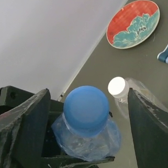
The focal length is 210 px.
whats the distance gripper tips -> the blue cap at (x=86, y=103)
I need it in millimeters. Number only.
Answer:
10
